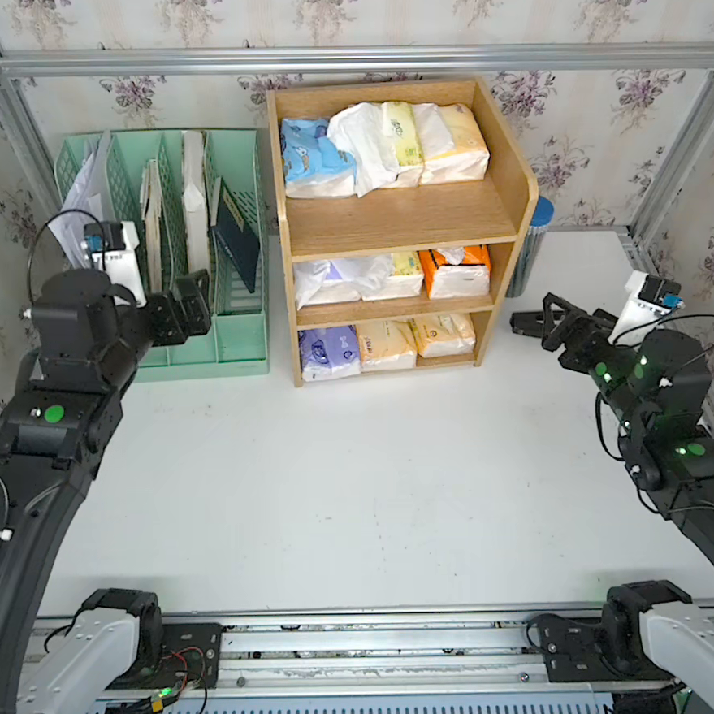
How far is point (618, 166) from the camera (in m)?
1.163
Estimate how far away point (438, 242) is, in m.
0.765
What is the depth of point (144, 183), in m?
1.005
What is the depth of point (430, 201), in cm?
82.9
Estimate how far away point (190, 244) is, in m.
0.968
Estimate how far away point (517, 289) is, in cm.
111.2
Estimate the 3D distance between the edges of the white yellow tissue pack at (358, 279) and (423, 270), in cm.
10.6
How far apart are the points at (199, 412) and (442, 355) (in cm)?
41.3
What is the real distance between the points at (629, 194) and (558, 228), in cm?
15.3
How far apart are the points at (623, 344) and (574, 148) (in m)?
0.564
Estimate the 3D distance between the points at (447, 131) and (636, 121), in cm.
47.7
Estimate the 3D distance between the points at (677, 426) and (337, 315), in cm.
45.6
